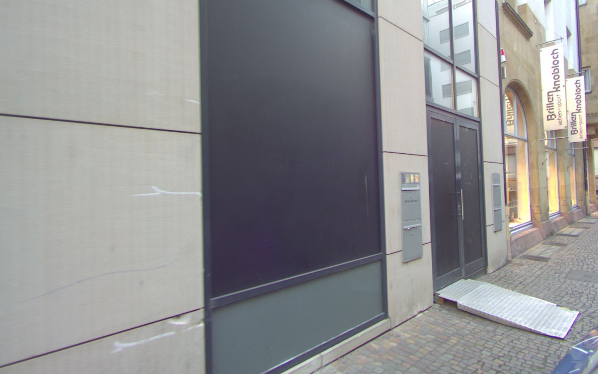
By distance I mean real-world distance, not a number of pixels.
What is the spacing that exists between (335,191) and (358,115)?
753mm

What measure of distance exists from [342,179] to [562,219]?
10750 mm

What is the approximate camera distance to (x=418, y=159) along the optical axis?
4.00 metres

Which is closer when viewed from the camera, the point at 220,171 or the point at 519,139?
the point at 220,171

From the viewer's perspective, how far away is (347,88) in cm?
316

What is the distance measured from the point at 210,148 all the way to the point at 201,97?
30 centimetres

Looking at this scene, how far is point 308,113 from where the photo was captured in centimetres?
279

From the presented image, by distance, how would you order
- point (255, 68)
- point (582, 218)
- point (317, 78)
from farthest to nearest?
point (582, 218)
point (317, 78)
point (255, 68)

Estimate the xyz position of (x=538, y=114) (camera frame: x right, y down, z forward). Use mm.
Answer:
(6187, -1807, 8906)

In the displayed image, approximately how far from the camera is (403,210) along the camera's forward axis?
3714mm

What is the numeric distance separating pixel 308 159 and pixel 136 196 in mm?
1340

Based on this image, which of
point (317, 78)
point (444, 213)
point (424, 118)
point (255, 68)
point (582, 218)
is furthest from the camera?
point (582, 218)

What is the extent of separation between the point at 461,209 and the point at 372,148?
2248mm

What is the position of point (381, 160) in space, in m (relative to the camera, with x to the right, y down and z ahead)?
(0.84, -0.26, 3.54)

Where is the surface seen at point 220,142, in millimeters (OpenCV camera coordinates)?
(-503, -276, 2235)

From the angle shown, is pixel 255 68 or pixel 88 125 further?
pixel 255 68

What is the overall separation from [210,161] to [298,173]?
0.78 m

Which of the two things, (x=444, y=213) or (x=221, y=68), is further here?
(x=444, y=213)

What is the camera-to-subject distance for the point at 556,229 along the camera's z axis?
950cm

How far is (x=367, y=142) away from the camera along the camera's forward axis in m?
3.41

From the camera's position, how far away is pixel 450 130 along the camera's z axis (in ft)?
15.6

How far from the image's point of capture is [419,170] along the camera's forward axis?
3938 mm

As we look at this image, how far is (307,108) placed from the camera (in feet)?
9.06
